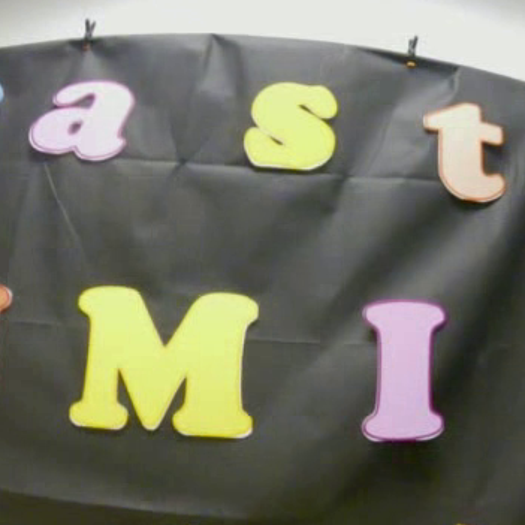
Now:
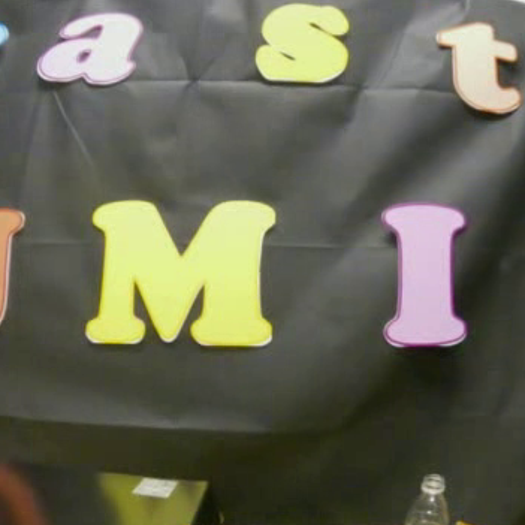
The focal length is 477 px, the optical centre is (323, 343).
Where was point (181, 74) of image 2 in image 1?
[170, 154]
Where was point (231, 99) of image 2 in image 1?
[218, 185]
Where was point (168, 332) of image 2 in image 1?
[150, 420]
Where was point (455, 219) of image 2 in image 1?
[435, 315]
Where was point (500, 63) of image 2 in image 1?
[485, 147]
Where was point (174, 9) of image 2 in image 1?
[166, 81]
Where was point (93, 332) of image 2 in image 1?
[77, 415]
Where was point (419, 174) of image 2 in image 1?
[401, 267]
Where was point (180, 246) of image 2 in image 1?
[163, 335]
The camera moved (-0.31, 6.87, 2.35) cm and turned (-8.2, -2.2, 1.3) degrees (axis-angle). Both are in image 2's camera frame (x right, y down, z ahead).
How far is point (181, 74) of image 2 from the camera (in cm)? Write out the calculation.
In image 1: (170, 154)
Lens distortion: too large to triangulate
Depth ≈ 76.0 cm
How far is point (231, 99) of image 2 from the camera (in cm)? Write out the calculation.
In image 1: (218, 185)
Lens distortion: too large to triangulate
Depth ≈ 78.2 cm
